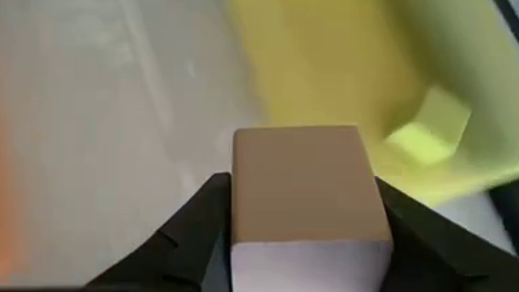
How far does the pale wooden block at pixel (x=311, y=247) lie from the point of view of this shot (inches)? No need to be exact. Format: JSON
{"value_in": 3}

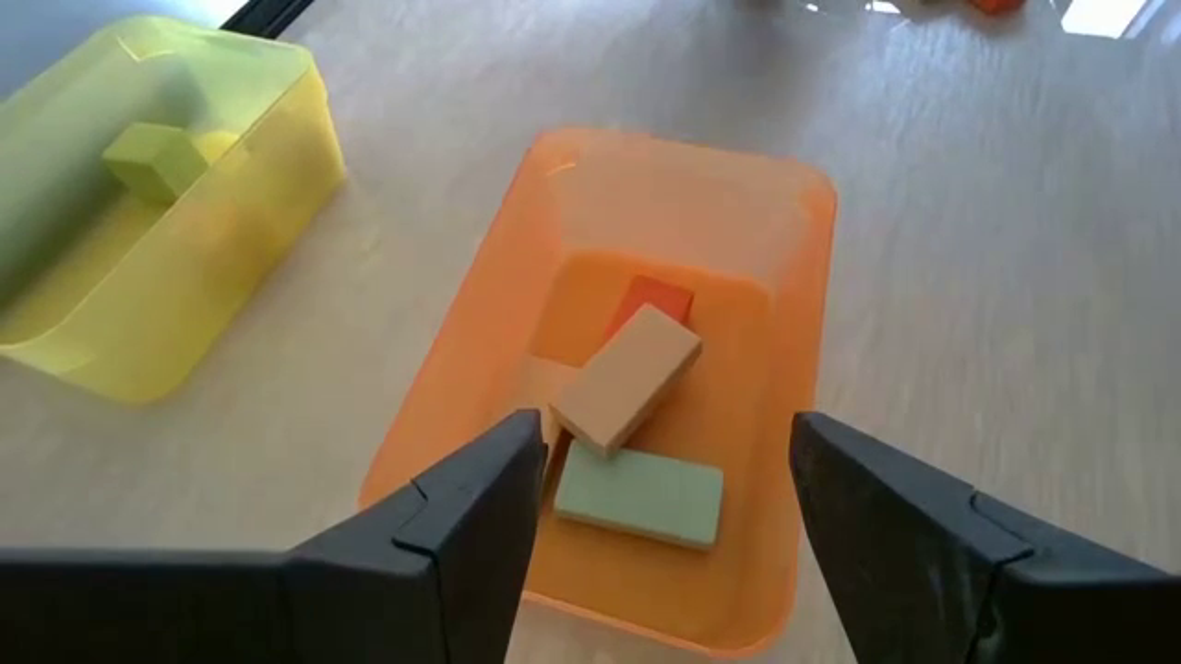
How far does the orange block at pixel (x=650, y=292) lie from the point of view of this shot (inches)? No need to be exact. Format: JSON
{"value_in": 11}

